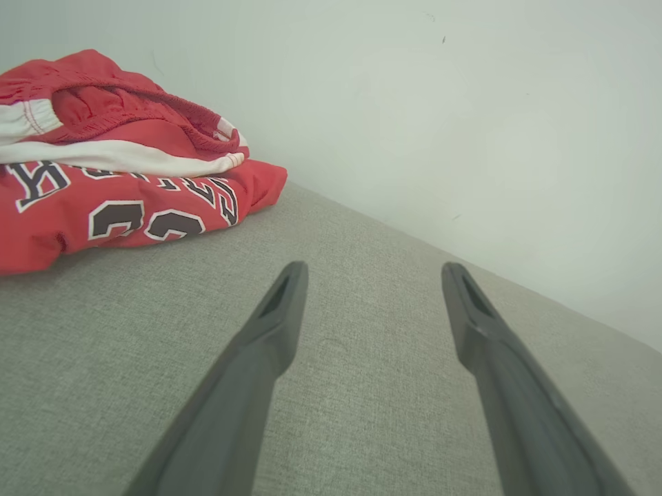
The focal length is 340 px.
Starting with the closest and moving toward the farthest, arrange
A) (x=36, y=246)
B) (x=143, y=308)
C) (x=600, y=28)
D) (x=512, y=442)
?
1. (x=512, y=442)
2. (x=36, y=246)
3. (x=143, y=308)
4. (x=600, y=28)

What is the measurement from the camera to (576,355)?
0.372m

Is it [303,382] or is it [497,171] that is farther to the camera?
[497,171]

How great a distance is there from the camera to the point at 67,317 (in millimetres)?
199

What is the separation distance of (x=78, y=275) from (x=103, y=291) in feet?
0.064

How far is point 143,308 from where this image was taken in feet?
0.716

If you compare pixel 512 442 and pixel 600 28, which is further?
pixel 600 28

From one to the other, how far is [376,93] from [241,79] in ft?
0.717

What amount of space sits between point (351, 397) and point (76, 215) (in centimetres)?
19.6

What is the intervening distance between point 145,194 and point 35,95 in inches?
3.55

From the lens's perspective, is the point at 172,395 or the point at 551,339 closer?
the point at 172,395

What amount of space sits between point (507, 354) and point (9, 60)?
0.839 meters

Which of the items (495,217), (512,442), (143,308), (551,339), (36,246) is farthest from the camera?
(495,217)

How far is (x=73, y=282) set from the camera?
0.707ft

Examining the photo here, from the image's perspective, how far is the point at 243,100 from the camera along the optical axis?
0.566m

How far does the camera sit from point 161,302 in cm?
22.6

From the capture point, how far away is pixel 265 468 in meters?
0.176

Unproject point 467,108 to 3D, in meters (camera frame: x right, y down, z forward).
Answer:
(0.224, -0.231, 0.530)

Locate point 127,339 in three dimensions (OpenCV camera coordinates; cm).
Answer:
(-11.5, 5.2, 20.1)

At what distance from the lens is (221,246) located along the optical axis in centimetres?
28.4

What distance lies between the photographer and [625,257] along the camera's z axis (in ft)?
2.091

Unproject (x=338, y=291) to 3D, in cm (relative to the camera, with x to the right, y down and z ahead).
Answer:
(0.7, 3.8, 29.1)

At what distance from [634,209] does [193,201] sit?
76.2cm
